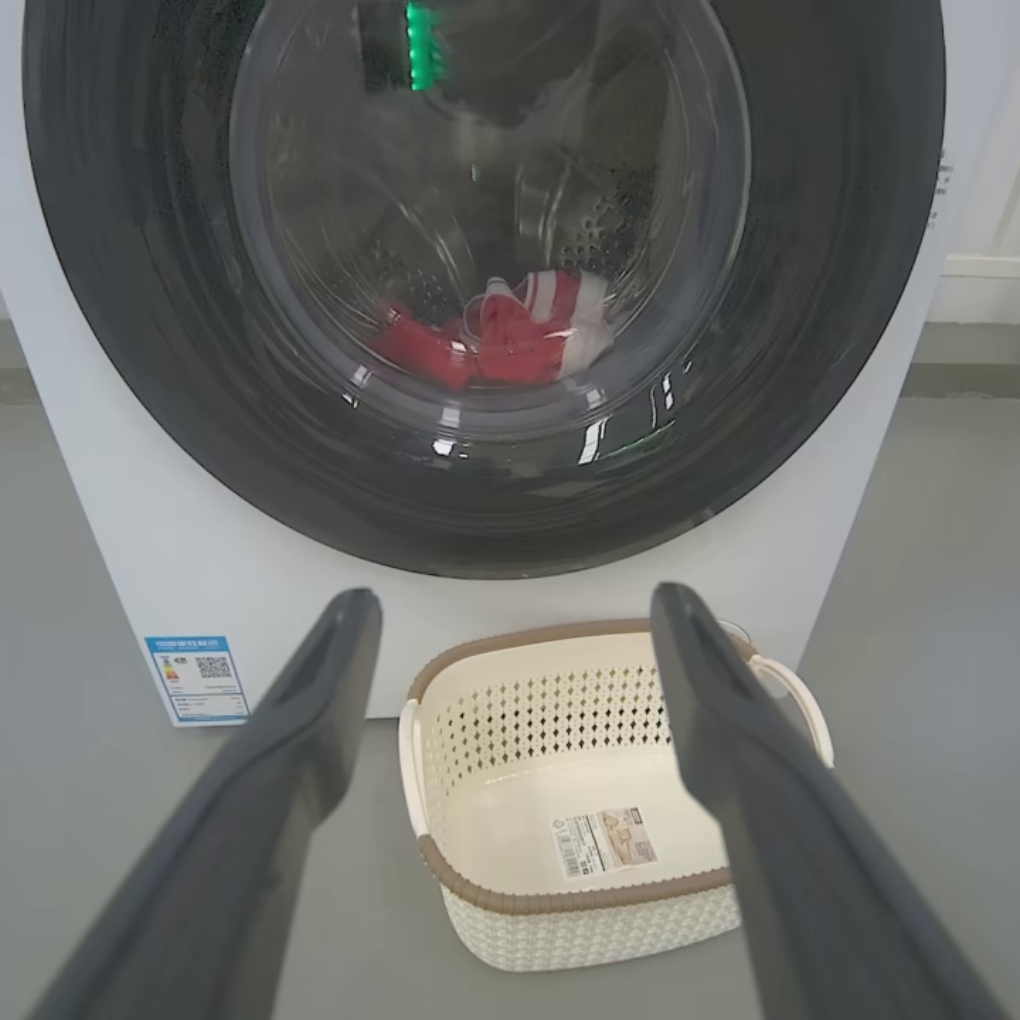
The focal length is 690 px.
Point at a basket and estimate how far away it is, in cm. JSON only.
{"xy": [567, 837], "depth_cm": 56.5}
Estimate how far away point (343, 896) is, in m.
0.533
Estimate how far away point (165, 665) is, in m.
0.595
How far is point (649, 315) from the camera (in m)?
0.493
